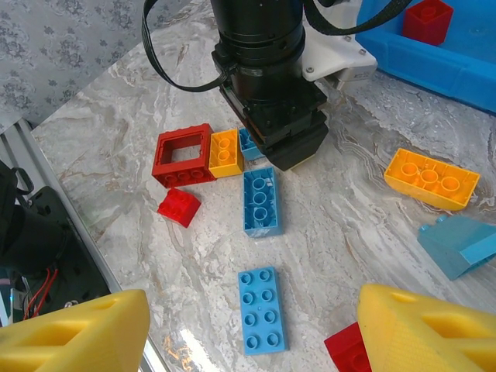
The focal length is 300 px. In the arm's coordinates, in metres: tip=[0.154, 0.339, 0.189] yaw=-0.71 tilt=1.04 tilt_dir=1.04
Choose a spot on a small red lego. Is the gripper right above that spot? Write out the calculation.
Small red lego: pixel (180, 207)
Going straight down, the gripper lands at: (319, 347)
Offset right in the image ≈ -0.121 m
Offset up in the image ≈ 0.132 m
Image right, in the arm's axes = (cos(yaw), sin(yaw)) = (cos(-0.71), sin(-0.71)) = (0.758, -0.652)
Image up, in the arm's axes = (-sin(yaw), cos(yaw)) = (0.652, 0.758)
Move = offset right × image right + offset up × image up = -0.121 × (0.758, -0.652) + 0.132 × (0.652, 0.758) = (-0.006, 0.179) m
Target = tip + move = (0.154, 0.339) + (-0.006, 0.179) = (0.148, 0.518) m
Distance to move = √((-0.006)² + 0.179²) = 0.179 m
Lined up (within 0.02 m)? 0.179 ≥ 0.02, so no
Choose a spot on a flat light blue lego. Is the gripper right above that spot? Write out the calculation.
Flat light blue lego: pixel (261, 310)
Going straight down, the gripper lands at: (319, 347)
Offset right in the image ≈ -0.039 m
Offset up in the image ≈ 0.027 m
Image right, in the arm's axes = (cos(yaw), sin(yaw)) = (cos(-0.71), sin(-0.71)) = (0.758, -0.652)
Image up, in the arm's axes = (-sin(yaw), cos(yaw)) = (0.652, 0.758)
Move = offset right × image right + offset up × image up = -0.039 × (0.758, -0.652) + 0.027 × (0.652, 0.758) = (-0.012, 0.046) m
Target = tip + move = (0.154, 0.339) + (-0.012, 0.046) = (0.142, 0.385) m
Distance to move = √((-0.012)² + 0.046²) = 0.048 m
Lined up (within 0.02 m)? 0.048 ≥ 0.02, so no
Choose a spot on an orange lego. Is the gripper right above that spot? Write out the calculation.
Orange lego: pixel (429, 178)
Going straight down, the gripper lands at: (319, 347)
Offset right in the image ≈ 0.110 m
Offset up in the image ≈ 0.118 m
Image right, in the arm's axes = (cos(yaw), sin(yaw)) = (cos(-0.71), sin(-0.71)) = (0.758, -0.652)
Image up, in the arm's axes = (-sin(yaw), cos(yaw)) = (0.652, 0.758)
Move = offset right × image right + offset up × image up = 0.110 × (0.758, -0.652) + 0.118 × (0.652, 0.758) = (0.160, 0.018) m
Target = tip + move = (0.154, 0.339) + (0.160, 0.018) = (0.314, 0.357) m
Distance to move = √(0.160² + 0.018²) = 0.161 m
Lined up (within 0.02 m)? 0.161 ≥ 0.02, so no
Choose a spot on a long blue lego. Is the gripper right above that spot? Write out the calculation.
Long blue lego: pixel (261, 200)
Going straight down, the gripper lands at: (319, 347)
Offset right in the image ≈ -0.036 m
Offset up in the image ≈ 0.128 m
Image right, in the arm's axes = (cos(yaw), sin(yaw)) = (cos(-0.71), sin(-0.71)) = (0.758, -0.652)
Image up, in the arm's axes = (-sin(yaw), cos(yaw)) = (0.652, 0.758)
Move = offset right × image right + offset up × image up = -0.036 × (0.758, -0.652) + 0.128 × (0.652, 0.758) = (0.056, 0.120) m
Target = tip + move = (0.154, 0.339) + (0.056, 0.120) = (0.210, 0.459) m
Distance to move = √(0.056² + 0.120²) = 0.132 m
Lined up (within 0.02 m)? 0.132 ≥ 0.02, so no
